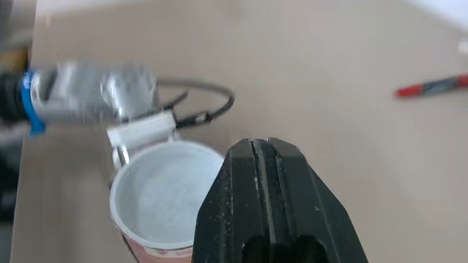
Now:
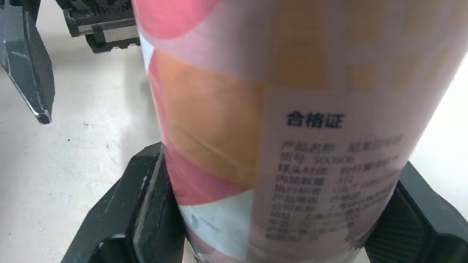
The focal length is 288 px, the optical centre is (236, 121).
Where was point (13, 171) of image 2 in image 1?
[76, 225]
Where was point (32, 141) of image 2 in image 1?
[80, 206]
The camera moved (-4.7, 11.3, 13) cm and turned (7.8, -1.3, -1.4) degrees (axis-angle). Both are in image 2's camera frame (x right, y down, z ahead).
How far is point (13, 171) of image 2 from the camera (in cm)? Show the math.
Same point in image 1: (76, 225)
Lens distortion: small
Without the rotation = (76, 225) rotated by (-7.8, 1.3, 1.4) degrees = (72, 266)
Parallax in y = 266 - 171 = 95 px
Pixels from centre = 266 - 121 = 145 px
Depth = (focal length * move down - pixels from centre * move ahead) / parallax = (288 * 11.3 - 145 * 13) / 95 = (3254.4 - 1885) / 95 = 1369.4 / 95 = 14.4 cm
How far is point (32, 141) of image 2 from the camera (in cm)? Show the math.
Same point in image 1: (80, 206)
Lens distortion: small
Without the rotation = (80, 206) rotated by (-7.8, 1.3, 1.4) degrees = (78, 245)
Parallax in y = 245 - 141 = 104 px
Pixels from centre = 245 - 121 = 124 px
Depth = (focal length * move down - pixels from centre * move ahead) / parallax = (288 * 11.3 - 124 * 13) / 104 = (3254.4 - 1612) / 104 = 1642.4 / 104 = 15.8 cm
